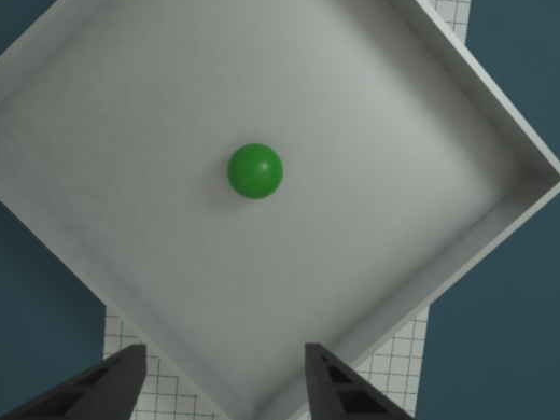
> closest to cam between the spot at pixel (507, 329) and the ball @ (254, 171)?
ball @ (254, 171)
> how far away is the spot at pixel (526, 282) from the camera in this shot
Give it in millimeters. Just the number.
396
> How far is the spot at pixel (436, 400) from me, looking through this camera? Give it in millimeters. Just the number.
408
